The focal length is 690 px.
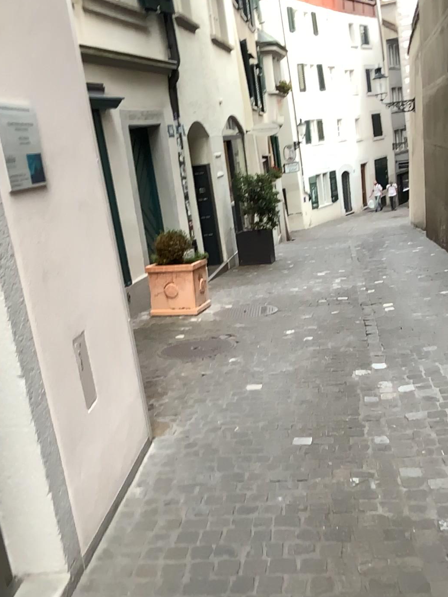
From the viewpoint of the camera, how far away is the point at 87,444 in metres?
2.81

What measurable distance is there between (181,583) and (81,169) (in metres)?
1.89

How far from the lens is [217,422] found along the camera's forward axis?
4.03 metres

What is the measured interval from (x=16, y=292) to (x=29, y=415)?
1.38 ft

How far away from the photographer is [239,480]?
323 cm

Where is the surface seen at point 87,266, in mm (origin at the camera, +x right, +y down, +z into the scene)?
(-616, -143, 3133)

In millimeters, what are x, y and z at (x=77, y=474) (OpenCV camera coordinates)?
(-576, 691, 2687)

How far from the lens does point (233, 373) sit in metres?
4.96

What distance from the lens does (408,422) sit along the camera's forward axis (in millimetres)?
3728

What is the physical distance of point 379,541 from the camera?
2573mm

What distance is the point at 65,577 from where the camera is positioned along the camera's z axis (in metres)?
2.45

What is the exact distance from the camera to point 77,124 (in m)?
3.23

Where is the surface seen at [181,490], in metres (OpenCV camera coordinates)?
(-0.20, 0.90, 3.20)

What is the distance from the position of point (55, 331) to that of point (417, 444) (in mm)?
1894

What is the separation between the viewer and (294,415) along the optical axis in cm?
401
